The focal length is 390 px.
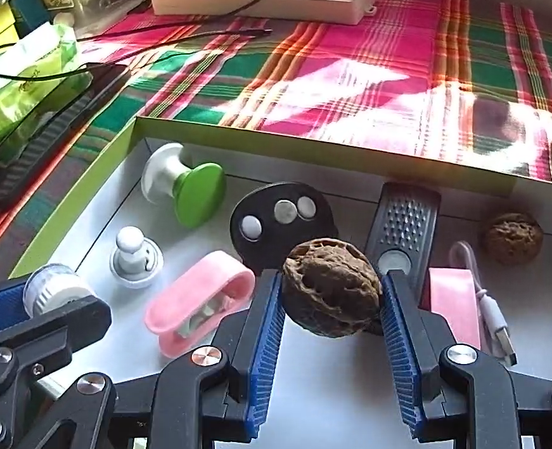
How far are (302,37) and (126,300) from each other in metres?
0.258

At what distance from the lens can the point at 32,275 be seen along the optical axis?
0.128 meters

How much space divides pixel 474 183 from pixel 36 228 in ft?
0.833

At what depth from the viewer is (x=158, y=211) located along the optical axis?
20.8 centimetres

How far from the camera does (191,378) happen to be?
0.078 meters

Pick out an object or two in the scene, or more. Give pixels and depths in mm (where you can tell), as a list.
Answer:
- brown walnut (331, 294): 108 mm
- pink USB cable holder (458, 309)
- black remote (405, 231): 152 mm

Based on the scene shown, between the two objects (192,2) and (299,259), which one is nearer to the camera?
(299,259)

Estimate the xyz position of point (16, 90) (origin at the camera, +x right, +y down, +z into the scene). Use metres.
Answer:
(-0.243, -0.112, 0.284)

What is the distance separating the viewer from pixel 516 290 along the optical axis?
0.488 ft

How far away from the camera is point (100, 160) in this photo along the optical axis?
193mm

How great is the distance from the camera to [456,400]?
70mm

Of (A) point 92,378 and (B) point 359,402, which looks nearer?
(A) point 92,378

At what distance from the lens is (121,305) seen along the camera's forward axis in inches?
6.95

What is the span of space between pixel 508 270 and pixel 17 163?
0.329 m

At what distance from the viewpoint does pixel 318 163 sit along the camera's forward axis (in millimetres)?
185

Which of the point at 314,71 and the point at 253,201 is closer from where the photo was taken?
the point at 253,201

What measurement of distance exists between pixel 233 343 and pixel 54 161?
24.2cm

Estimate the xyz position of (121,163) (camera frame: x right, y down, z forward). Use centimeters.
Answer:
(-8.9, -3.2, 21.0)
